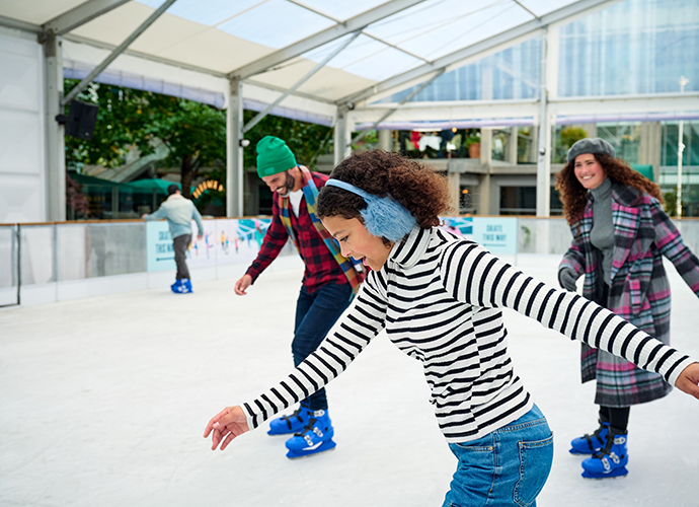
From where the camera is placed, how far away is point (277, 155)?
2900 mm

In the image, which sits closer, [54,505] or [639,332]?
[639,332]

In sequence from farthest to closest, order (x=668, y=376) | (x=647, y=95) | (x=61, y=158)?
(x=647, y=95) > (x=61, y=158) > (x=668, y=376)

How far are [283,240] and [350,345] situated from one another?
73.3 inches

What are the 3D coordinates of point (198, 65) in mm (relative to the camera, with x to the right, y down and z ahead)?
(-2635, -3269, 11812)

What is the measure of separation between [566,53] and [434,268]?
15609 mm

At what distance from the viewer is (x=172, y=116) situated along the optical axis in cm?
1902

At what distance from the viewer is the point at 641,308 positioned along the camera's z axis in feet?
8.58

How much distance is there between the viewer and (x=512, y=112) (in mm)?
15180

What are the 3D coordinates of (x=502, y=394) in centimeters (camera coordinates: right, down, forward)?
(31, 28, 136)

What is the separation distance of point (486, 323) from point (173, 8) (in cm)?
937

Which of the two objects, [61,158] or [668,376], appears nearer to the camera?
[668,376]

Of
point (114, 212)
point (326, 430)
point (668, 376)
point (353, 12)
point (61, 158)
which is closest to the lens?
point (668, 376)

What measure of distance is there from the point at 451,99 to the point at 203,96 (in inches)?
241

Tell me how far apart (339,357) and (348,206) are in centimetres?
36

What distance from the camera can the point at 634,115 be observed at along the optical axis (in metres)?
14.6

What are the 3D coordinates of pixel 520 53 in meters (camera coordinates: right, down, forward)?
(4.05, -4.74, 16.09)

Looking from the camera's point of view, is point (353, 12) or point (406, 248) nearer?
point (406, 248)

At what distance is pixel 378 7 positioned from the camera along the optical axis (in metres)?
11.2

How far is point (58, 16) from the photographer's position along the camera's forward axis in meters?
8.93

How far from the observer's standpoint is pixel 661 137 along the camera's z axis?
20.4m

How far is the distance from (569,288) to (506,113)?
1306 centimetres

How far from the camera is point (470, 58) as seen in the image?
48.3 feet
